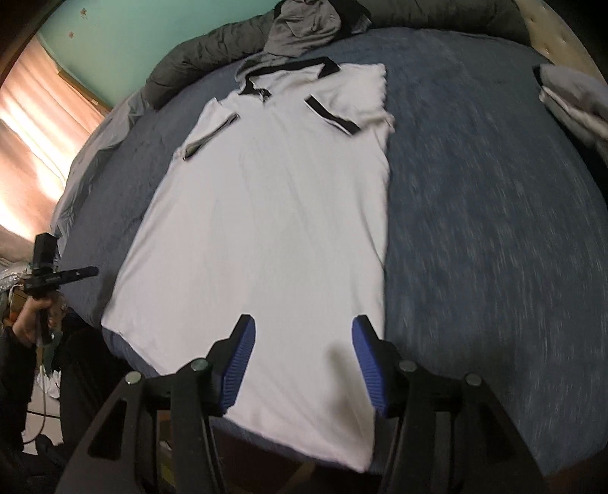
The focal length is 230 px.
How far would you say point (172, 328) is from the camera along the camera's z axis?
0.877 ft

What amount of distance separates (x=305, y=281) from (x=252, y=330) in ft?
0.39

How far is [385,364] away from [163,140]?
816mm

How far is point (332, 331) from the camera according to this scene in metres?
0.20

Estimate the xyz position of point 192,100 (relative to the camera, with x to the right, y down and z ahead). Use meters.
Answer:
(-0.423, -0.611, 0.657)

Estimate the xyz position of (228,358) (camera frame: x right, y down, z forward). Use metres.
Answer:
(-0.029, 0.038, 0.082)

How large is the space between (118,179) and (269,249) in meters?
0.79

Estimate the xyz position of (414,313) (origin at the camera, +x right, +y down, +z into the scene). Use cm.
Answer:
(9.3, 4.4, 17.9)

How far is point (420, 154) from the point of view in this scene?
24.2 centimetres

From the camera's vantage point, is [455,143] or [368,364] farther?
[455,143]

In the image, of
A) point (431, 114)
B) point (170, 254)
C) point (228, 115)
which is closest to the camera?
point (431, 114)

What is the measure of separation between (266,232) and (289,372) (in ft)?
0.51

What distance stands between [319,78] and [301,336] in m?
0.50

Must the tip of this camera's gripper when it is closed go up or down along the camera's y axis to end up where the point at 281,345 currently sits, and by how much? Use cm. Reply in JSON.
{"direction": "down", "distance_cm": 4.2}

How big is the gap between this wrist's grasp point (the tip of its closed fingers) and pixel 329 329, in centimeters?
7.6

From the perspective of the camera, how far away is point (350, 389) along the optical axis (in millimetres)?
169

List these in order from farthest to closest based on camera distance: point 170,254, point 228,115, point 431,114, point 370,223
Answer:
point 228,115, point 170,254, point 431,114, point 370,223

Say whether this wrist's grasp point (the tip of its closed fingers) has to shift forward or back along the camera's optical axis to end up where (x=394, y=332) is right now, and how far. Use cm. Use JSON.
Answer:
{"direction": "forward", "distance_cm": 4.9}

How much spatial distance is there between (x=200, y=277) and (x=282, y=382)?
16.9 centimetres

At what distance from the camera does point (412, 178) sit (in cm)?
23.3

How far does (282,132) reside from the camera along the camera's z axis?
34.5 centimetres

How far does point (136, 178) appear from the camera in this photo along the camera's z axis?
21.18 inches

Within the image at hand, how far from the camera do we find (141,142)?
0.69 metres

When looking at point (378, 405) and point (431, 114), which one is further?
point (431, 114)

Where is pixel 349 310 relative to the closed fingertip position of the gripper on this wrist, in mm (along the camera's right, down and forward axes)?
(38, 6, 69)

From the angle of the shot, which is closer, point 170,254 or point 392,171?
point 392,171

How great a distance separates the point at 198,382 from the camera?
6.6 cm
